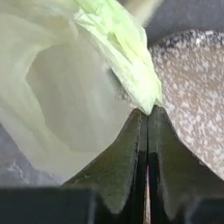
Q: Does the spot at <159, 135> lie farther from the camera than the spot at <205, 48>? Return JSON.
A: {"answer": false}
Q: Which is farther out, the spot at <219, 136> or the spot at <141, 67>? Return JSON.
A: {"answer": "spot at <219, 136>"}
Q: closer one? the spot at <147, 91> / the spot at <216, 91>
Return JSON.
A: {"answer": "spot at <147, 91>"}
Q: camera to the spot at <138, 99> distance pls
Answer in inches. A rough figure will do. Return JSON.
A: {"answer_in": 5}
